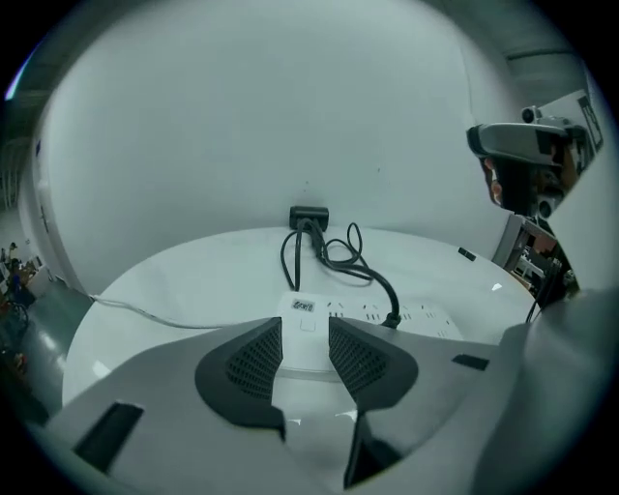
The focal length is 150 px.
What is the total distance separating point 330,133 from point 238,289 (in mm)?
488

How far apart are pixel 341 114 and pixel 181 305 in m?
0.613

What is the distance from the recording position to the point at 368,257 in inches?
12.70

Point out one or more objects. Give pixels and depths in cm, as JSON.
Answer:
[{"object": "plug", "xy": [393, 320], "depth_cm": 12.0}, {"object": "table", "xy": [192, 281], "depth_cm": 20.8}, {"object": "power strip", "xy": [347, 312], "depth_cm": 16.0}]

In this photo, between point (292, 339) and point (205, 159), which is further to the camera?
point (205, 159)

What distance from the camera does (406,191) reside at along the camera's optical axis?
474 mm

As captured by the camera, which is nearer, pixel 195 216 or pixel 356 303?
pixel 356 303

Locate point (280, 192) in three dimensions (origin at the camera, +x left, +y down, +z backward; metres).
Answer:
(0.095, -0.171, -0.444)

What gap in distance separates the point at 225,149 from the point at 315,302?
0.503 m

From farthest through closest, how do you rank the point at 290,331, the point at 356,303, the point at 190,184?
the point at 190,184 > the point at 356,303 > the point at 290,331

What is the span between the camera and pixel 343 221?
50.1cm

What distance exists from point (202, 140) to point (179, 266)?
16.03 inches

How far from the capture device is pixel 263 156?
1.298 ft

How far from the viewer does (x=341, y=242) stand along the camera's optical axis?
0.365 m

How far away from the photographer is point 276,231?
42.3cm

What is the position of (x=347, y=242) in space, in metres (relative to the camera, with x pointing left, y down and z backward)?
(-0.104, -0.012, -0.394)

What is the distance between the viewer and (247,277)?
237 mm

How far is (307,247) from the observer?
33.9cm
